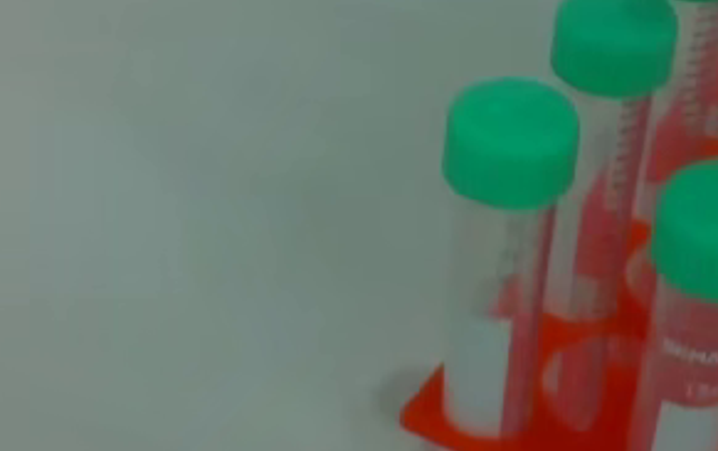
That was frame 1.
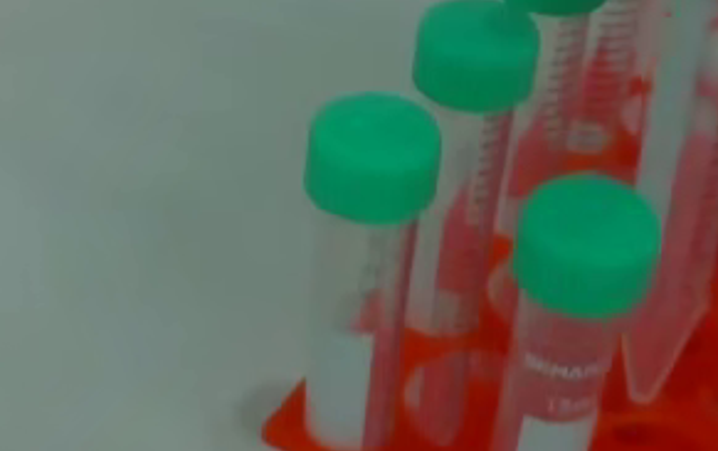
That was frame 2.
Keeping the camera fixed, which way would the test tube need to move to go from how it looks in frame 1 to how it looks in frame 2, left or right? Left
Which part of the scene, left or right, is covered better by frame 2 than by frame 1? Right
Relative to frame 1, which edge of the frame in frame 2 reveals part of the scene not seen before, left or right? Right
